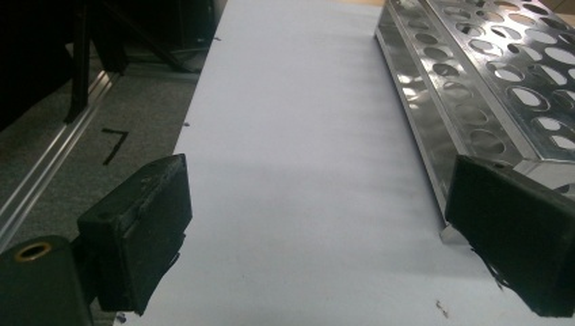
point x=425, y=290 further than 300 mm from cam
no
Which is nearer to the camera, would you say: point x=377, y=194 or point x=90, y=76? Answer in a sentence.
The nearer one is point x=377, y=194.
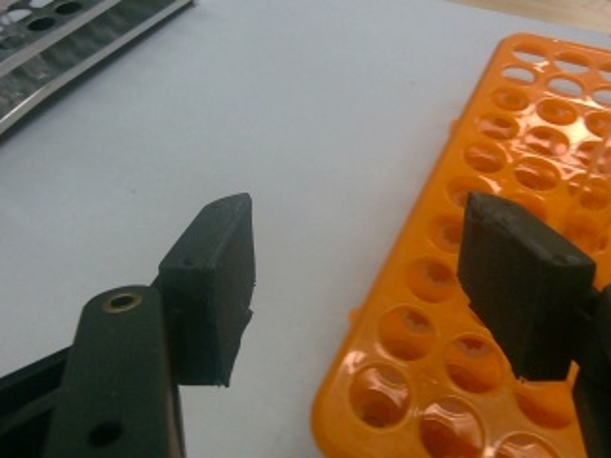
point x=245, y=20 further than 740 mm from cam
no
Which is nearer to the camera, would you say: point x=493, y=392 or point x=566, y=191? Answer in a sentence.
The nearer one is point x=493, y=392.
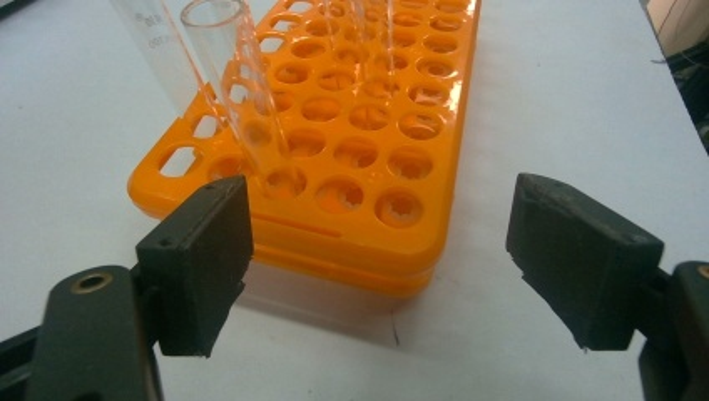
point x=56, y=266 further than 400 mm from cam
no
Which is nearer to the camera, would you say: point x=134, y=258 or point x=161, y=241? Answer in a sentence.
The nearer one is point x=161, y=241.
